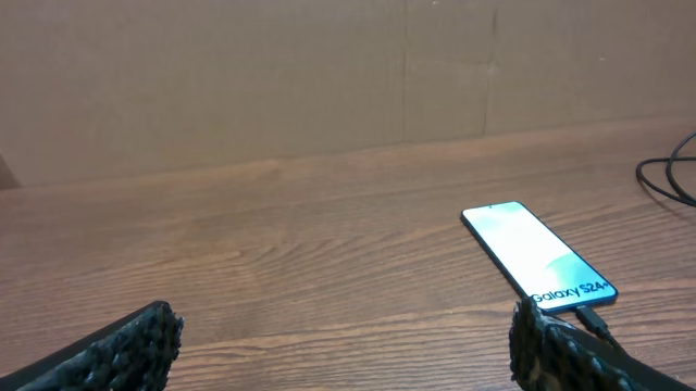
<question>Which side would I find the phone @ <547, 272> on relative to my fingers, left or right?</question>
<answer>right</answer>
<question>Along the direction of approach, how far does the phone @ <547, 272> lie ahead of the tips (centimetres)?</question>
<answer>18.9</answer>
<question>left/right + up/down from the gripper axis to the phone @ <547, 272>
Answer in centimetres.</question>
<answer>18.3 to the right; 13.3 down</answer>
